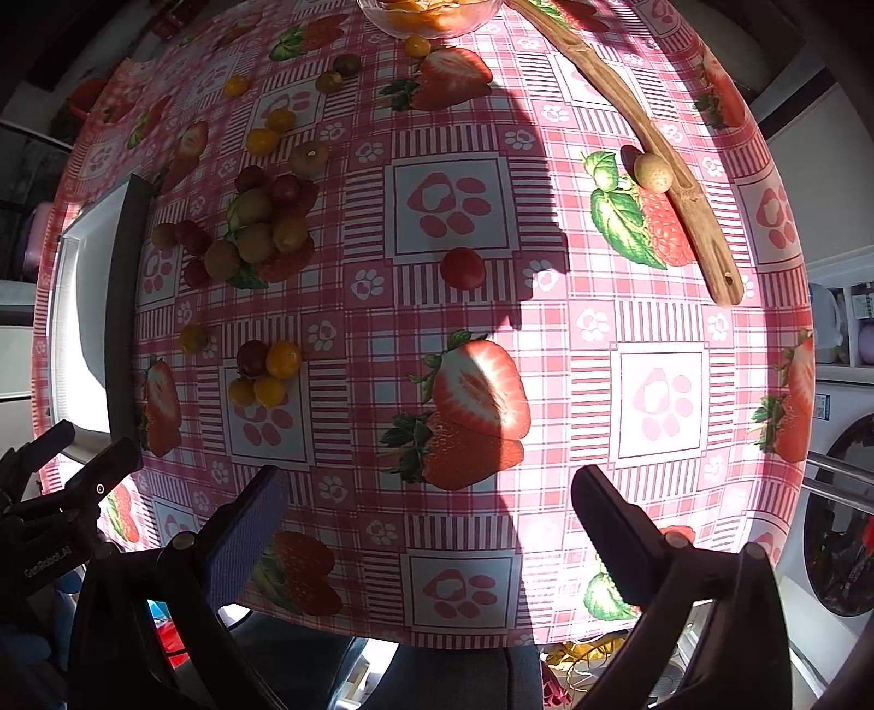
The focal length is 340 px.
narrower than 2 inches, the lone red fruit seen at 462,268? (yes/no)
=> yes
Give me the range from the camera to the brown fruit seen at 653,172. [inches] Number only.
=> 5.6
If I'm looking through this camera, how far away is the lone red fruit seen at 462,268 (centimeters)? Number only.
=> 16.7
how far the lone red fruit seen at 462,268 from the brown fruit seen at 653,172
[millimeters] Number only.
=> 137
